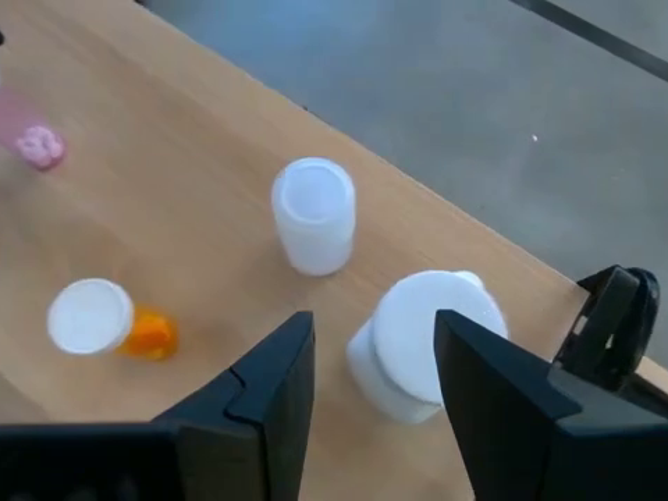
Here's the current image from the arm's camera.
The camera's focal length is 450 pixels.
Which side of the orange vial is the plain white bottle at (312, 192) not on, left or right?
Left.

To push the plain white bottle at (312, 192) toward the orange vial, which side of the plain white bottle at (312, 192) does my hand go on, right or left, from the camera's view?
Right.

